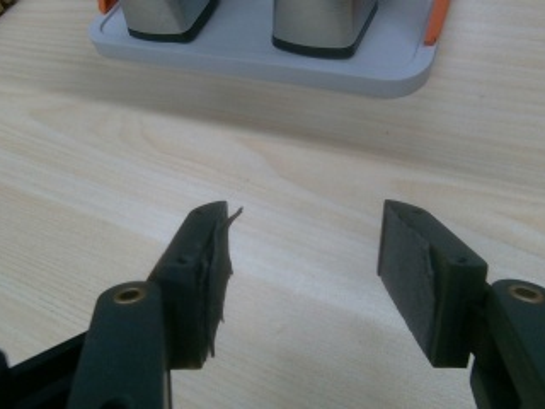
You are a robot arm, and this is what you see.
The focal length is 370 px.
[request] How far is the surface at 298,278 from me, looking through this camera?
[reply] 164 mm
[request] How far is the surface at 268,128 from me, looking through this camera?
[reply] 209 mm
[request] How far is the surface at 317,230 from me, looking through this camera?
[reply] 173 mm
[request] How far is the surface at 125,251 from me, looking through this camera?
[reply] 186 mm
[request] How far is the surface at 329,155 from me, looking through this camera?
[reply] 193 mm
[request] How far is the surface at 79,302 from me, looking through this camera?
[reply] 176 mm
